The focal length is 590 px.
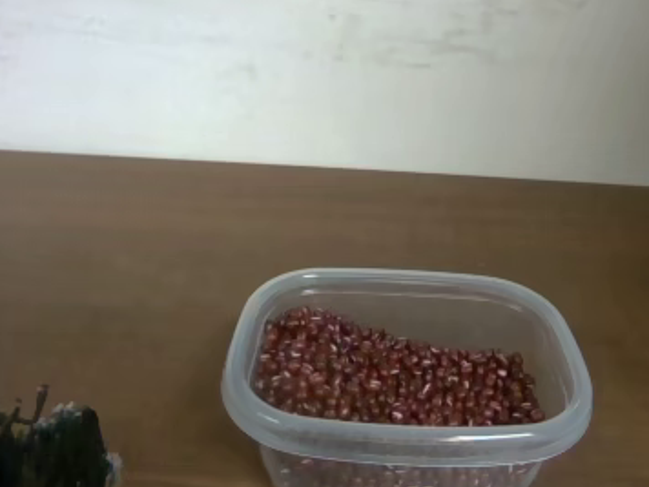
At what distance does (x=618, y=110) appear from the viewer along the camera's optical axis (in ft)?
1.908

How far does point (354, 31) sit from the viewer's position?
0.567m

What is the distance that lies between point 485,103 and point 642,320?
277 mm

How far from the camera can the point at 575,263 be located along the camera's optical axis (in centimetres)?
48.0

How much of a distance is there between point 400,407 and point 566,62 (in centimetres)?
44.0

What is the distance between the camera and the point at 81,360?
1.228 ft

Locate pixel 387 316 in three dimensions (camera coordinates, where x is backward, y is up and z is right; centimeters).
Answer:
(-33.2, -4.1, 3.6)

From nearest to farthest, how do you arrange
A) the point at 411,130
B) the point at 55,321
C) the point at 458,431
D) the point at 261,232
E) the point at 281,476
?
the point at 458,431, the point at 281,476, the point at 55,321, the point at 261,232, the point at 411,130

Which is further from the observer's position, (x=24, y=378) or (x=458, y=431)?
(x=24, y=378)

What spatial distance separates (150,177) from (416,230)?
272 millimetres

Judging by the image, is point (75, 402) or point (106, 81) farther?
point (106, 81)

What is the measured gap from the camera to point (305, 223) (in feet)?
1.740

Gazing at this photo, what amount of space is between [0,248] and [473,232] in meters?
0.383

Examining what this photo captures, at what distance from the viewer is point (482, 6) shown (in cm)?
54.4

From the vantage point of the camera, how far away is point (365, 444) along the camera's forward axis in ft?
0.762

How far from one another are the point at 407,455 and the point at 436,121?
0.436m

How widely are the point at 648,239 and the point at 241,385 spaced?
16.96 inches

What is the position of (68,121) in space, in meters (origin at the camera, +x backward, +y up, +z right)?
(-0.638, 0.126, -0.260)

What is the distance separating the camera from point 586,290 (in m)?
0.445

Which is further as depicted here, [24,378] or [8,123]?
[8,123]

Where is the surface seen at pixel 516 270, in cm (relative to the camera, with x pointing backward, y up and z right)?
(-47.0, -2.2, 15.8)

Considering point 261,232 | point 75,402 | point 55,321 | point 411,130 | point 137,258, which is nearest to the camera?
point 75,402

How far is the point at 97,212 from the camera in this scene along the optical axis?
539 mm
